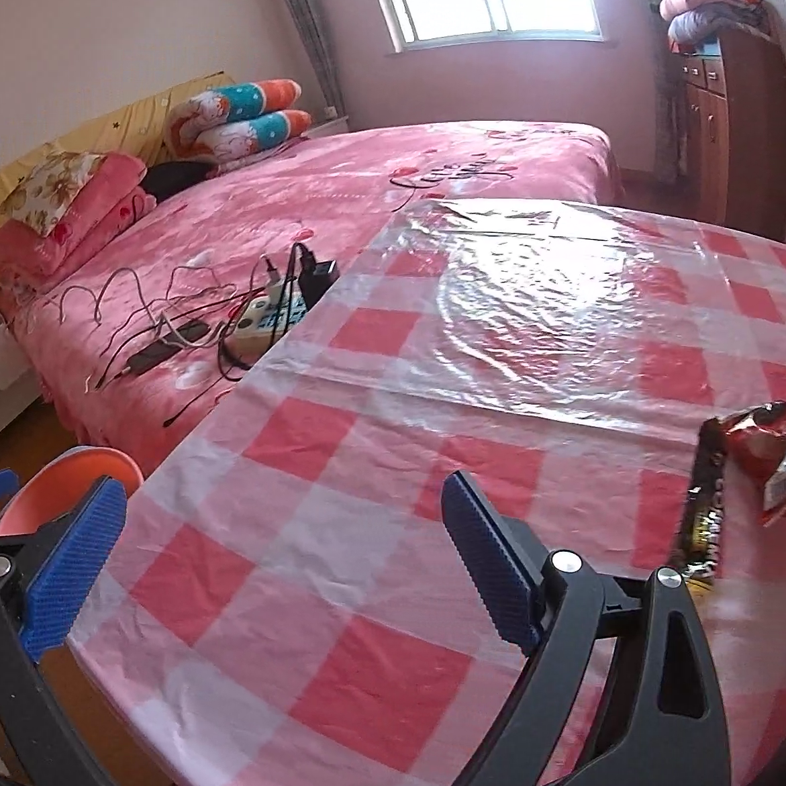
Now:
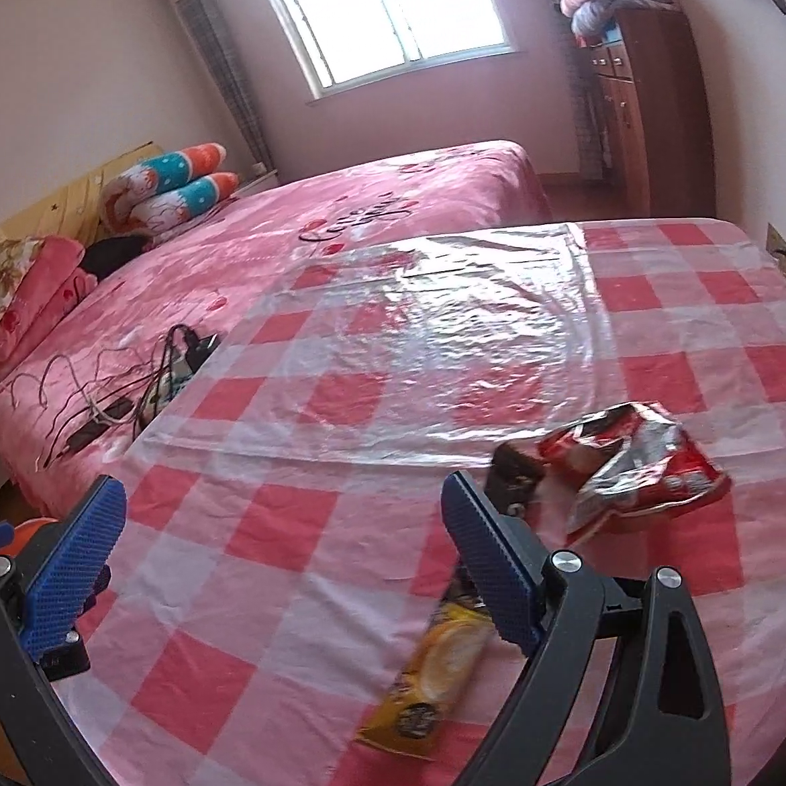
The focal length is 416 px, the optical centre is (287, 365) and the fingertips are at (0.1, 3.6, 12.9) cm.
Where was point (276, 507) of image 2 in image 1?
[472, 463]
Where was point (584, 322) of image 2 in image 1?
[729, 320]
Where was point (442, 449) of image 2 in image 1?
[637, 417]
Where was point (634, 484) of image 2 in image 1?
out of view
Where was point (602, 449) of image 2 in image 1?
[780, 438]
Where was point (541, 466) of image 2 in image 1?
[726, 447]
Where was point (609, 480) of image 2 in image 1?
out of view
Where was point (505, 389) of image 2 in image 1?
[678, 368]
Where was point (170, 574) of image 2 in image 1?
[333, 540]
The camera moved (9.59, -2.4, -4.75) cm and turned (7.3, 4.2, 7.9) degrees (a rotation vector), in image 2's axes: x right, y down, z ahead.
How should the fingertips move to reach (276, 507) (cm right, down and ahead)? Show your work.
Match in image 1: (472, 463)
Lens distortion: too large to triangulate
Depth by eye ≈ 24.3 cm
Right of the camera ≈ -0.7 cm
Down from the camera ≈ 8.7 cm
From the fingertips = (right, down, depth) − fingertips = (-0.7, 8.7, 24.3) − (0.1, 3.6, 12.9) = (-0.8, 5.1, 11.4) cm
Between the fingers? no
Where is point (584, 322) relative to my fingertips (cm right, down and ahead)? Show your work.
Match in image 1: (729, 320)
Lens distortion: too large to triangulate
Depth by eye ≈ 25.2 cm
Right of the camera ≈ 22.4 cm
Down from the camera ≈ -3.2 cm
From the fingertips = (right, down, depth) − fingertips = (22.4, -3.2, 25.2) − (0.1, 3.6, 12.9) = (22.3, -6.8, 12.3) cm
Between the fingers? no
